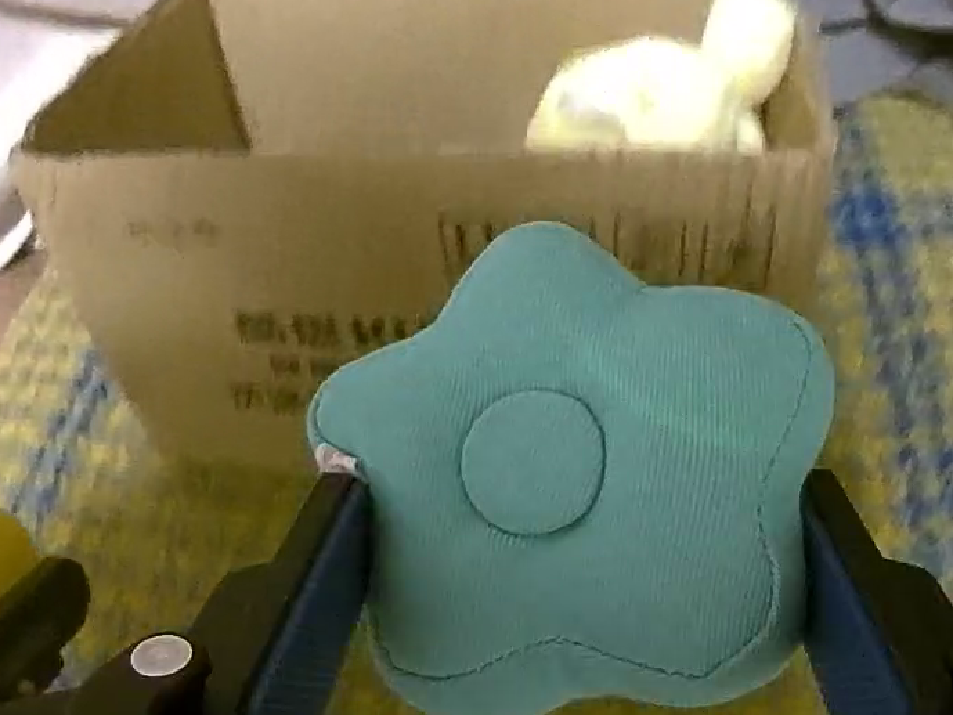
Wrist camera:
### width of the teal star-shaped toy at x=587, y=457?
2.4 inches.

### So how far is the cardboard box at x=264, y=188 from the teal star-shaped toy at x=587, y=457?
5.2 inches.

